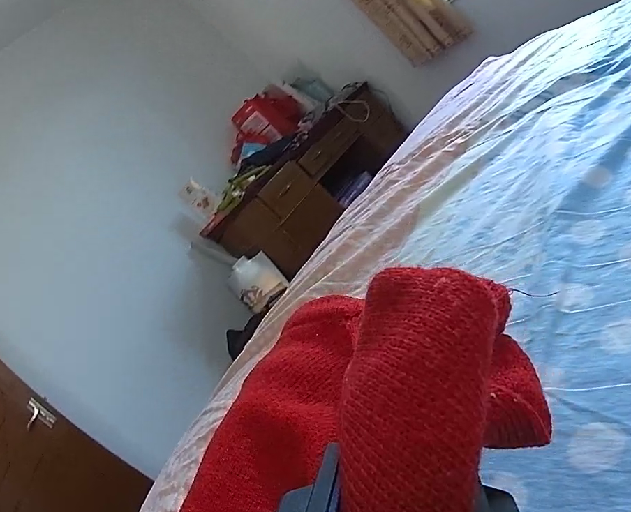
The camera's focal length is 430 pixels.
In this picture, how far from the camera is pixel (x=280, y=192), in m? No need to be exact. -> 1.9
Distance from pixel (x=269, y=198) to pixel (x=319, y=8), in m? No need to be exact. -> 1.3
Is pixel (x=409, y=294) nearer the camera than pixel (x=319, y=8), or is it the reverse? -> pixel (x=409, y=294)
